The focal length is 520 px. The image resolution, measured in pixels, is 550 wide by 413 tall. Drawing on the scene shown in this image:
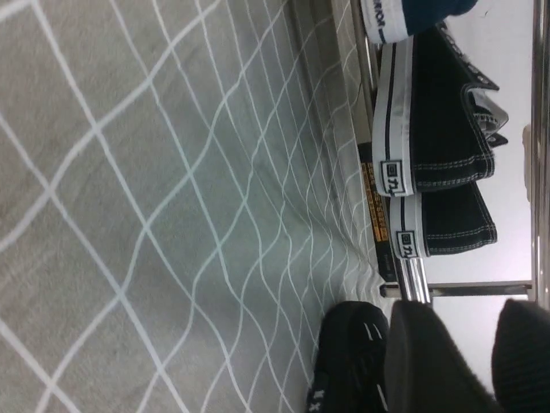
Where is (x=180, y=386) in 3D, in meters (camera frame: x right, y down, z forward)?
(-0.044, 0.084, 0.241)

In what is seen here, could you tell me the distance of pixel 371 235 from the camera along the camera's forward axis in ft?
2.30

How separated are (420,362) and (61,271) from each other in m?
0.13

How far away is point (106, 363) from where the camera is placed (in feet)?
0.63

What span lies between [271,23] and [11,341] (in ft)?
1.05

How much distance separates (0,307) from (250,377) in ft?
0.62

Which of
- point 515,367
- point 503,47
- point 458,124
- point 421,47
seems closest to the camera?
point 515,367

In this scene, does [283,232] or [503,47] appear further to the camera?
[503,47]

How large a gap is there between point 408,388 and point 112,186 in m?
0.15

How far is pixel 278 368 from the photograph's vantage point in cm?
36.1

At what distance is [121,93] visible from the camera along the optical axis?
21.3 cm

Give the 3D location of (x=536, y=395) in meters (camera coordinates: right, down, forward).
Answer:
(0.050, 0.036, 0.099)

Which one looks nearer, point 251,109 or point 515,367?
point 515,367

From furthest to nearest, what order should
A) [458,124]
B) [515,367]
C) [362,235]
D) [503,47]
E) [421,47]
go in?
[503,47]
[362,235]
[421,47]
[458,124]
[515,367]

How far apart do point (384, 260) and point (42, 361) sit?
56.3 cm

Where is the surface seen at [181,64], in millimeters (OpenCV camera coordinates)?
(-48, -72, 263)

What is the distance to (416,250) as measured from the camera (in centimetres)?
45.9

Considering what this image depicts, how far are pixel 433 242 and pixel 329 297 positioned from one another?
4.43 inches

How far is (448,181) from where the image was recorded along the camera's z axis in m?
0.41

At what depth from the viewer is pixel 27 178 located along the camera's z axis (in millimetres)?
164

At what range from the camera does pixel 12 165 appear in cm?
15.9

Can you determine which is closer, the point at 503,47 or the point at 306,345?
the point at 306,345

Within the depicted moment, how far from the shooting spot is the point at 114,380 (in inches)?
7.75
